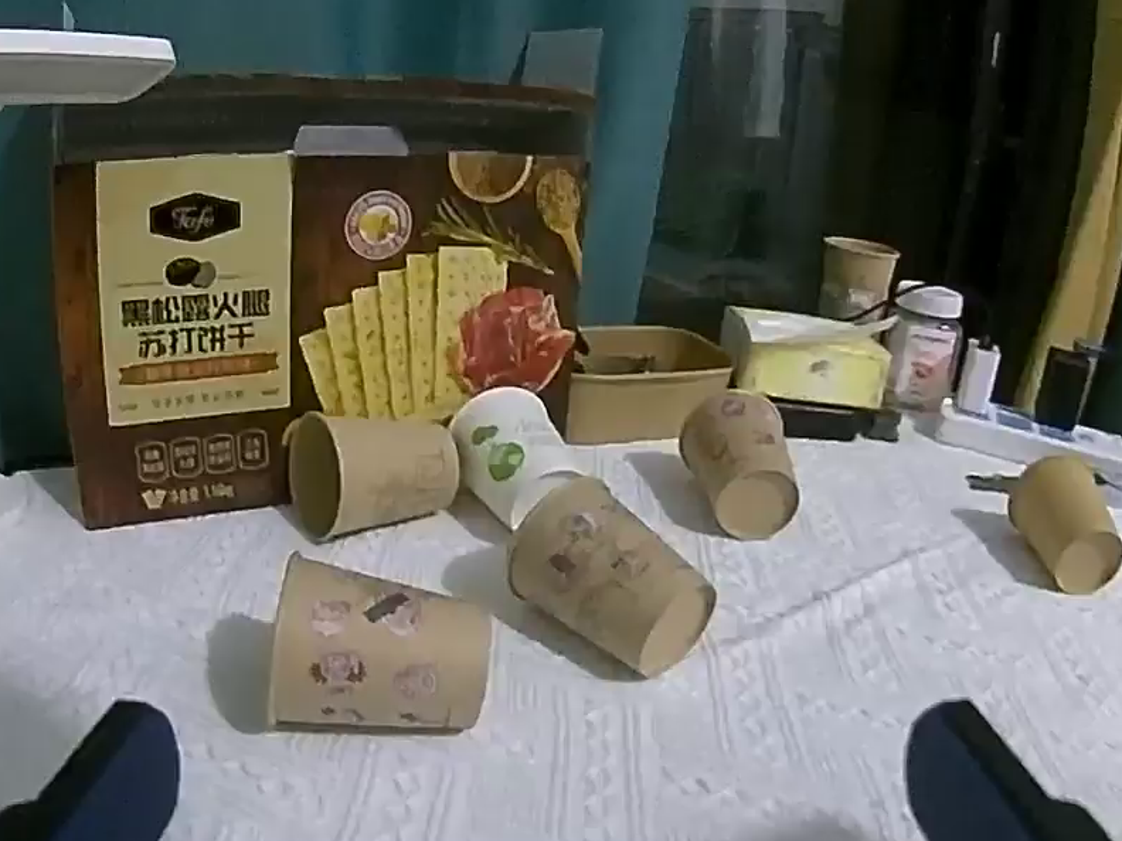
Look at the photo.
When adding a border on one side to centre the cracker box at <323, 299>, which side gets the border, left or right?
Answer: left
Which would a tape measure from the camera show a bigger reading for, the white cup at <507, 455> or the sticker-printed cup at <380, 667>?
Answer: the white cup
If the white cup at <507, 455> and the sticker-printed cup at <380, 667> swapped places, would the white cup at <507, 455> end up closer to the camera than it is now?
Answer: yes
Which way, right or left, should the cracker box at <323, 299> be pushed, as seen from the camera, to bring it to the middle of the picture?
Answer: right
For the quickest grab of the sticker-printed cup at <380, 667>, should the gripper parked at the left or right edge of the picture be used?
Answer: left
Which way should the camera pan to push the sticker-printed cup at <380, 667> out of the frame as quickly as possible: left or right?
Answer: right
